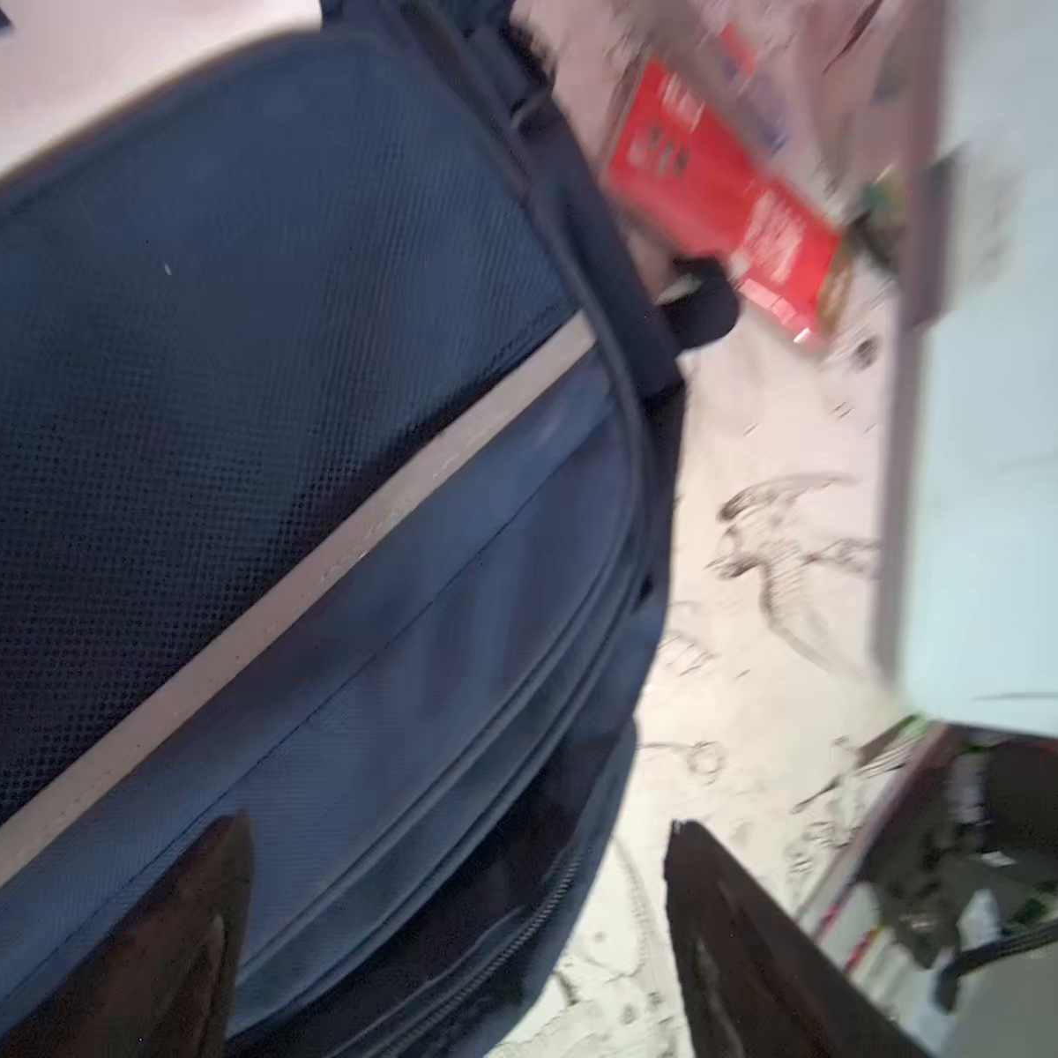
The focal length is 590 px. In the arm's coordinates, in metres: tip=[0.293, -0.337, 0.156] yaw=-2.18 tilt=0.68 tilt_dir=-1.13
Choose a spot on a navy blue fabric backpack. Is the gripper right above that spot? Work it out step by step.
Navy blue fabric backpack: pixel (157, 482)
Going straight down, the gripper lands at: (373, 771)
Offset right in the image ≈ -0.048 m
Offset up in the image ≈ 0.062 m
Image right, in the arm's axes = (cos(yaw), sin(yaw)) = (cos(-2.18), sin(-2.18)) = (-0.572, -0.820)
Image up, in the arm's axes = (-sin(yaw), cos(yaw)) = (0.820, -0.572)
Move = offset right × image right + offset up × image up = -0.048 × (-0.572, -0.820) + 0.062 × (0.820, -0.572) = (0.078, 0.004) m
New position = tip + move = (0.293, -0.337) + (0.078, 0.004) = (0.371, -0.333) m
Length of the move = √(0.078² + 0.004²) = 0.078 m
Lined up (within 0.02 m)? 0.078 ≥ 0.02, so no
